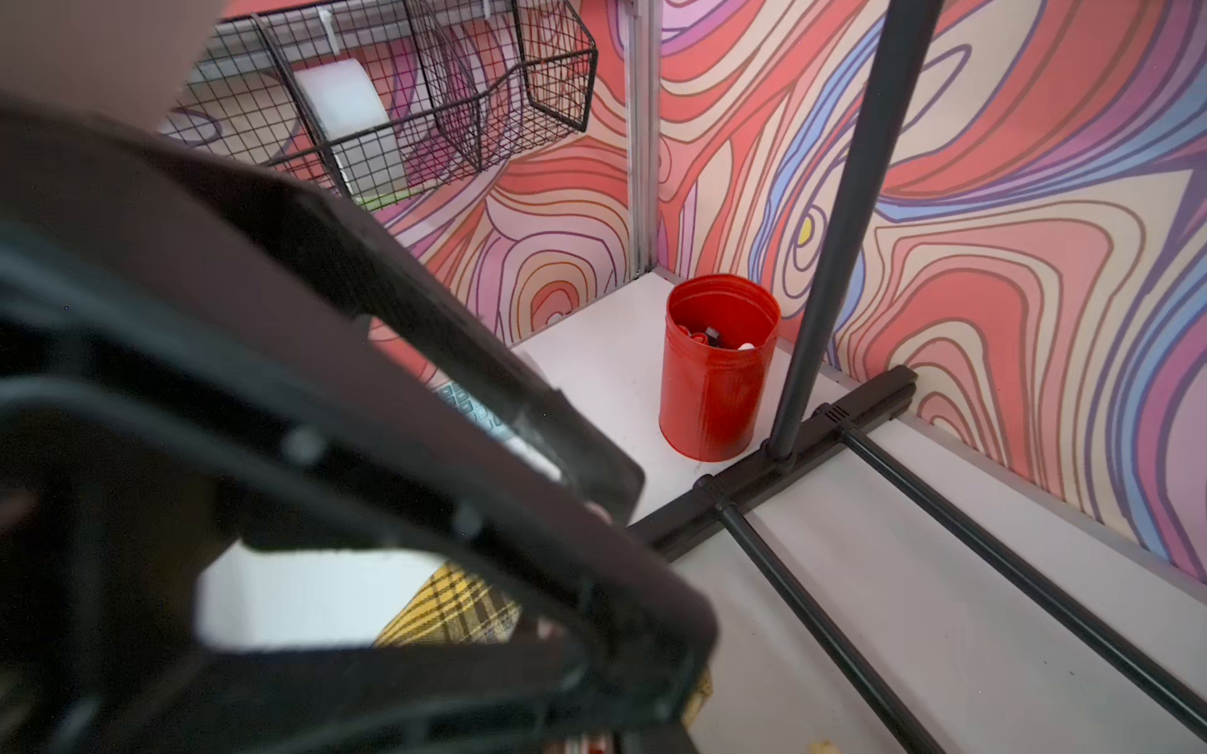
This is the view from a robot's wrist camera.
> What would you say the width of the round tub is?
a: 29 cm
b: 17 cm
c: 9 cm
c
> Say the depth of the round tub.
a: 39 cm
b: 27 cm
a
